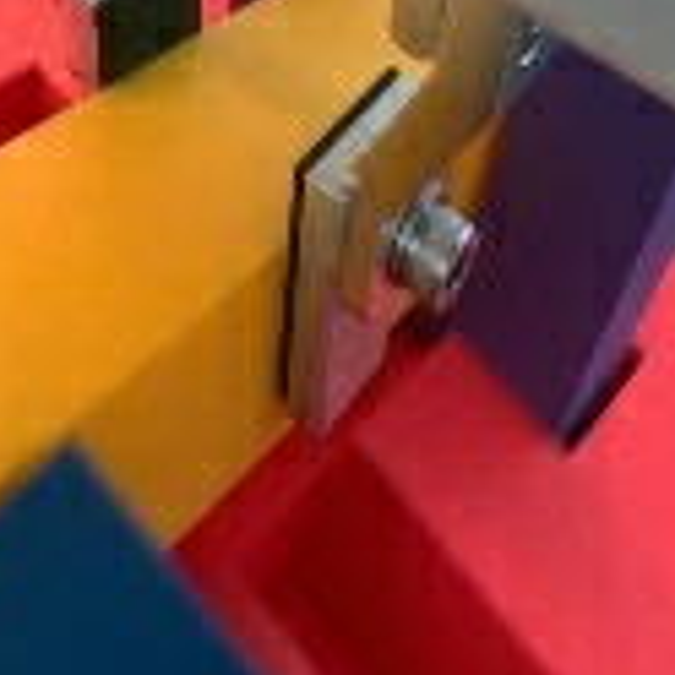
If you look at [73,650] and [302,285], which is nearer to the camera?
[73,650]

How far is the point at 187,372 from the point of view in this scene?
0.354 ft

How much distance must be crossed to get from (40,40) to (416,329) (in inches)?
4.08

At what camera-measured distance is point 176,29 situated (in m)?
0.141

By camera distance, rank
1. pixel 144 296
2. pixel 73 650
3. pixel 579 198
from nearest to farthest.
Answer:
1. pixel 73 650
2. pixel 144 296
3. pixel 579 198

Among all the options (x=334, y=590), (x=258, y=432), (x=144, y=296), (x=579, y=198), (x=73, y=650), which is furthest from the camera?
(x=334, y=590)

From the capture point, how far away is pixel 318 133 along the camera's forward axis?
0.439 feet

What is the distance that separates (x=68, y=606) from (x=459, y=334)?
125 mm

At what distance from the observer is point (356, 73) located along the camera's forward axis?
0.475 feet

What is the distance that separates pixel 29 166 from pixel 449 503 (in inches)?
3.71

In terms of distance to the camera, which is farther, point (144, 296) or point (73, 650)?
point (144, 296)

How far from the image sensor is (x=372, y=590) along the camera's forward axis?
0.597 ft

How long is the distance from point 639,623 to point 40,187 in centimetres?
12.4

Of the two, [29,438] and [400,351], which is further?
[400,351]

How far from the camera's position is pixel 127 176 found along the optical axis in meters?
0.117

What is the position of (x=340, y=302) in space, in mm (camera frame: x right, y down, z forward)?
(0, -4, 121)

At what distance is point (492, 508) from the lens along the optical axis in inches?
6.74

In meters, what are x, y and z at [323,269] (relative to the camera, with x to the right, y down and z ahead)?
(-0.002, -0.007, 0.116)

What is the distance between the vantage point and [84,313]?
100 millimetres

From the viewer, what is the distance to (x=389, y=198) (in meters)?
0.110

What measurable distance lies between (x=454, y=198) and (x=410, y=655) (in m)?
0.072

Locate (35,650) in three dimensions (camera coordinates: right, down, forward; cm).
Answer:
(-2.9, 2.2, 7.6)

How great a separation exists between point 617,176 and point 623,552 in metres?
0.055
